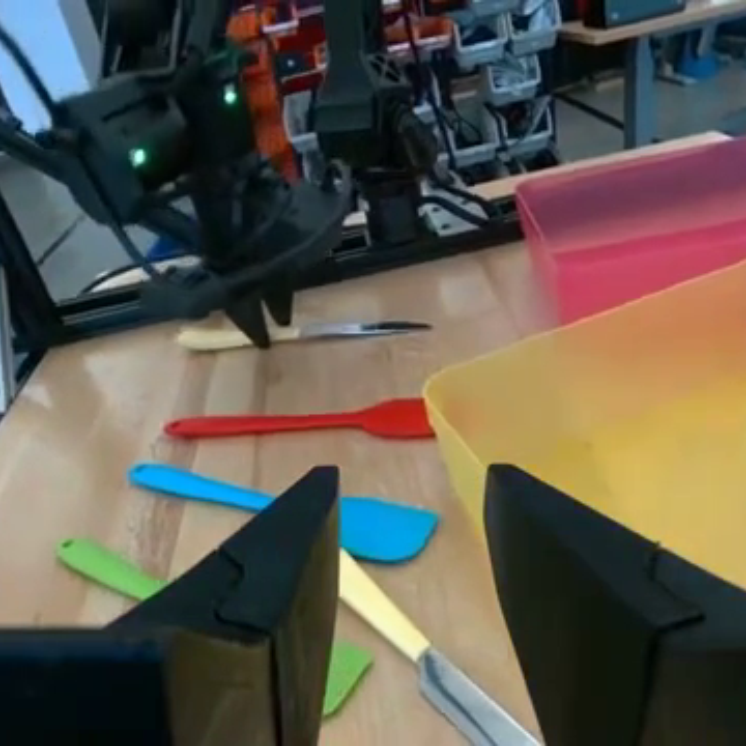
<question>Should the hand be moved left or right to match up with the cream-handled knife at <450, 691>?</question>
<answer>That's right.</answer>
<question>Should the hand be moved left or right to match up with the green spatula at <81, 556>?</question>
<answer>That's left.</answer>
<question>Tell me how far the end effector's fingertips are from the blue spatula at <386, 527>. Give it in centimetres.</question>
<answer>My estimate: 24.8 cm.</answer>
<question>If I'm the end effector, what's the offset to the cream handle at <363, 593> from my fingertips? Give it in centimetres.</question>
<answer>Move the gripper 0.2 cm to the left, 14.8 cm down and 16.1 cm forward.</answer>
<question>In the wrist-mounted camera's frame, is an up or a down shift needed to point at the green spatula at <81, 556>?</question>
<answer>Move down in the image.</answer>
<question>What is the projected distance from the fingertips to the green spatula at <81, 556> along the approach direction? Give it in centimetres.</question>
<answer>Something like 22.2 cm.</answer>
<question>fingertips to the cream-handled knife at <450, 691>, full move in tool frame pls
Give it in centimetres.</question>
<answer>The hand-frame displacement from the fingertips to the cream-handled knife at <450, 691> is 3.2 cm to the right, 15.6 cm down and 11.1 cm forward.</answer>
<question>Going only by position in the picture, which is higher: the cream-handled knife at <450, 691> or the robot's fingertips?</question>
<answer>In the picture, the robot's fingertips appear higher than the cream-handled knife at <450, 691>.</answer>
